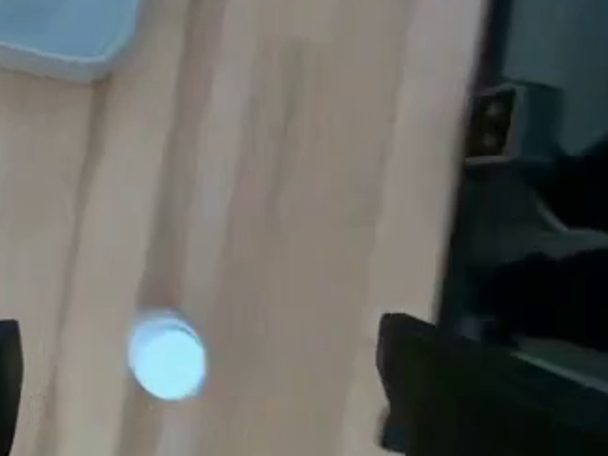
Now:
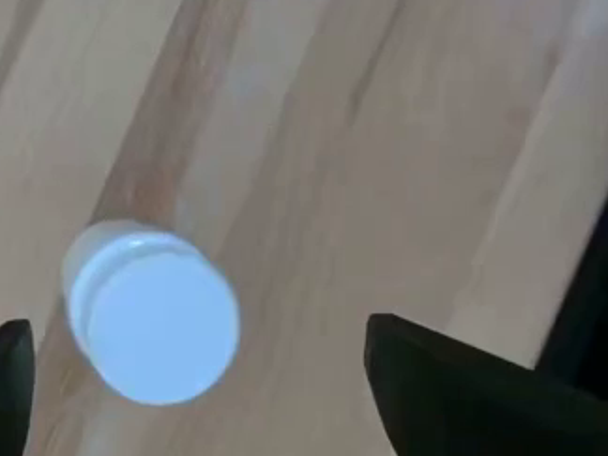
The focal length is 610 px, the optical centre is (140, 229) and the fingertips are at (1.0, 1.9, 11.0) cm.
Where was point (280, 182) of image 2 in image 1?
[236, 262]
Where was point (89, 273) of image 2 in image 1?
[136, 338]
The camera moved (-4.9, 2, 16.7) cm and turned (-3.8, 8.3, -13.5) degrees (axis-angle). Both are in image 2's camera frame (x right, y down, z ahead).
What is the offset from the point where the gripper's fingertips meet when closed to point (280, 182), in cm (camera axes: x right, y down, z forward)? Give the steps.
Same point in image 1: (236, 262)
Lens distortion: small
With the camera's turn undone = (236, 262) rotated by (3.8, -8.3, 13.5) degrees = (142, 233)
Disparity in x = 142 − 280 = -138 px
Pixels from centre = 142 − 140 = 2 px
Depth = (focal length × move right − pixels from centre × move ahead) / disparity = (610 × (-4.9) − 2 × 16.7) / (-138) = (-2989 − 33.4) / (-138) = -3022.4 / (-138) = 21.9 cm
Right of the camera = (x − centre x) × depth / focal length = (280 − 140) × 21.9 / 610 = 5.0 cm
Down from the camera = (y − centre y) × depth / focal length = (182 − 229) × 21.9 / 610 = -1.7 cm
From the fingertips = (right, down, depth) − fingertips = (5.0, -1.7, 21.9) − (1.0, 1.9, 11.0) = (4.0, -3.6, 10.9) cm
Between the fingers? no
